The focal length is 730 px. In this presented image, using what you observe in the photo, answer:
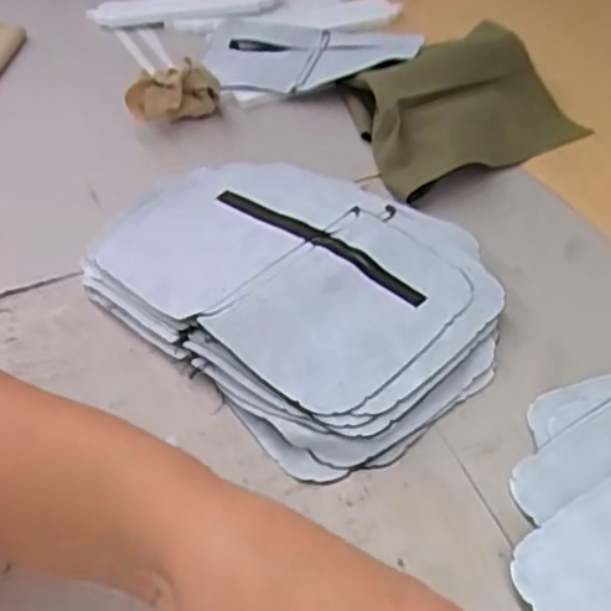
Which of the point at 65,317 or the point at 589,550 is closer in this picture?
the point at 589,550

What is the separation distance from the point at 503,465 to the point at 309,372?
0.10 metres

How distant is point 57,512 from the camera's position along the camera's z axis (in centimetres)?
22.6

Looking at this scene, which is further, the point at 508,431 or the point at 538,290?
the point at 538,290

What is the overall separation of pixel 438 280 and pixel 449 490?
11.9 cm

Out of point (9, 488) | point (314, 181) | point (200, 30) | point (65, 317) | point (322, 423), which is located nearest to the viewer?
point (9, 488)

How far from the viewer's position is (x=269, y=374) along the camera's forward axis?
0.35 m

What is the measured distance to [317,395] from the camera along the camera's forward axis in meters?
0.35

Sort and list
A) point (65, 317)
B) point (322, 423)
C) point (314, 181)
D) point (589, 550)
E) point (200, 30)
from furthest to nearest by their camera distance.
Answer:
point (200, 30)
point (314, 181)
point (65, 317)
point (322, 423)
point (589, 550)

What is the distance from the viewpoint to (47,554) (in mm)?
236

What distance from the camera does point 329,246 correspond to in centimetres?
42.0

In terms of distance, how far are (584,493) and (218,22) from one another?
0.54 metres

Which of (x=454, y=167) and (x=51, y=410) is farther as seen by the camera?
(x=454, y=167)

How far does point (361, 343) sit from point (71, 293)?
184 mm

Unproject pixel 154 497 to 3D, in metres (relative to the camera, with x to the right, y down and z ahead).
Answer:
(-0.043, 0.055, 0.209)

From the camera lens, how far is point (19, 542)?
240mm

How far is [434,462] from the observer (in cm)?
34.2

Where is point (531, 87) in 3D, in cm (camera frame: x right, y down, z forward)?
(17.1, -16.6, 55.4)

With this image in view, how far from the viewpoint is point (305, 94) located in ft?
1.94

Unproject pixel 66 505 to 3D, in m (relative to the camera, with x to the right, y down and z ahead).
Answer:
(-0.073, 0.061, 0.223)

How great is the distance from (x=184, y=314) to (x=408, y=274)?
0.12 m

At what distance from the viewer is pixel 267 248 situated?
41.7 centimetres

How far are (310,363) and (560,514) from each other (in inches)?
5.19
